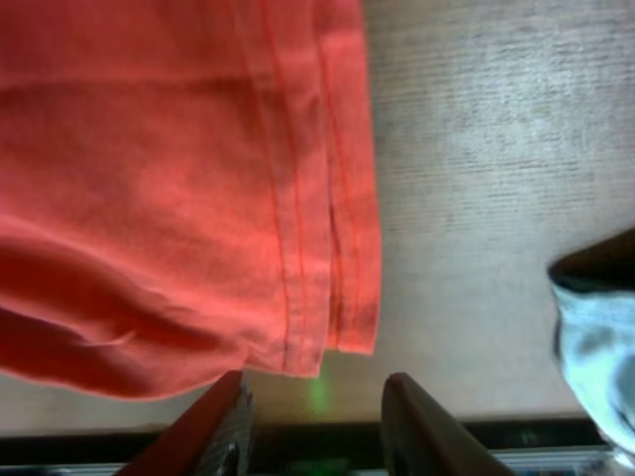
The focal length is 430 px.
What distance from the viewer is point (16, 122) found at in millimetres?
99

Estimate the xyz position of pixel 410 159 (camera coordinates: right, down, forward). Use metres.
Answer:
(0.024, -0.021, 0.113)

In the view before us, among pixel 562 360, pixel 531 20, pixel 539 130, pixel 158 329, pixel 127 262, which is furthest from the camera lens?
pixel 562 360

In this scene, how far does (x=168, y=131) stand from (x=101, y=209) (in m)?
0.03

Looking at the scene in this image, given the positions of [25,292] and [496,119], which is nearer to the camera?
[496,119]

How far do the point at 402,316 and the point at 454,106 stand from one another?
4.00 inches

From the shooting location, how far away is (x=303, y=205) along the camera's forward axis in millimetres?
119

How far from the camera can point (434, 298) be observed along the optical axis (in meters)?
0.17

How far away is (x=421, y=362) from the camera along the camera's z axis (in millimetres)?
217

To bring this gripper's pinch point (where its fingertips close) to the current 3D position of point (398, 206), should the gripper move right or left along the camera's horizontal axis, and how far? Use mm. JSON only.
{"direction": "right", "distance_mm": 25}

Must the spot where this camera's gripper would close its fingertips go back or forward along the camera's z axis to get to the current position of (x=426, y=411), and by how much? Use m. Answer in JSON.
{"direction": "back", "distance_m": 0.023}

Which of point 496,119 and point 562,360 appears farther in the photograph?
point 562,360

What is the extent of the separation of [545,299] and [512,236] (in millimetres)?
48

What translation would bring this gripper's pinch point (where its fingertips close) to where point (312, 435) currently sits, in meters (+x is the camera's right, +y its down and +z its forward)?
(-0.002, 0.103, 0.204)

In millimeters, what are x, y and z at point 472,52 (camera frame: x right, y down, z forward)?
(33, -39, 89)

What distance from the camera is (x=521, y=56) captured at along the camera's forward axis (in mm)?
90

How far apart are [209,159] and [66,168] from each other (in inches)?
1.44

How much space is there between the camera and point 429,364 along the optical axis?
21.8cm

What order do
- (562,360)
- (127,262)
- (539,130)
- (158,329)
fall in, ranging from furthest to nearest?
1. (562,360)
2. (158,329)
3. (127,262)
4. (539,130)

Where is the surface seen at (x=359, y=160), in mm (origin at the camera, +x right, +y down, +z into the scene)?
(11, -20, 111)

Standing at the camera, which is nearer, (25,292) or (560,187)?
(560,187)

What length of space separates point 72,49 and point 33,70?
11 mm

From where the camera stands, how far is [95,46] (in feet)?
0.29

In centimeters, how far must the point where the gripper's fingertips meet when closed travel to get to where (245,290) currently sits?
5.6

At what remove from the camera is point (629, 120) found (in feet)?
0.34

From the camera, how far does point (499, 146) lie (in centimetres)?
10.9

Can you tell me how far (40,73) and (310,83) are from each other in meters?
0.06
